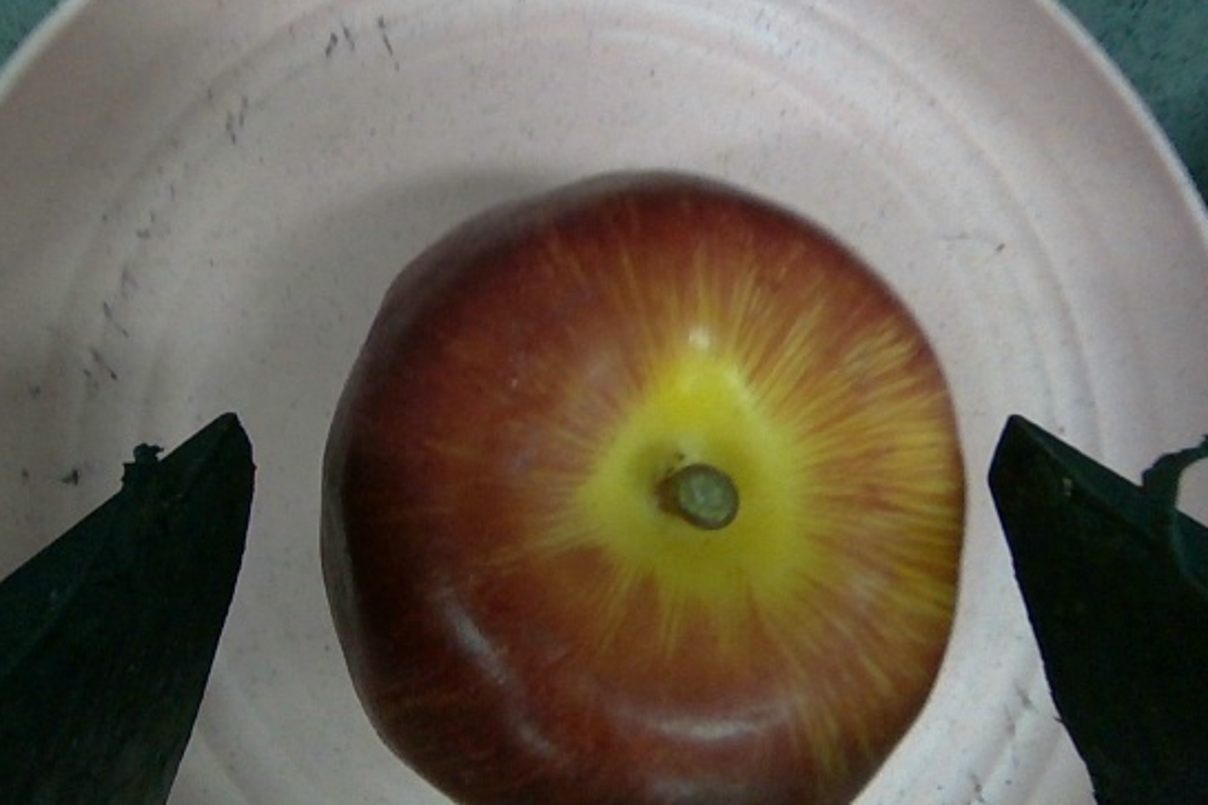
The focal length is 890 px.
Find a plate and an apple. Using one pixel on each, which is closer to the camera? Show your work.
Plate: pixel (444, 12), depth ~ 15.8 cm
Apple: pixel (646, 462), depth ~ 8.5 cm
Compare the depths: 8.5 < 15.8
Closer to the camera: apple
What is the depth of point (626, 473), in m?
0.09
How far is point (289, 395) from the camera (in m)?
0.15
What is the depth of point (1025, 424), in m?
0.10
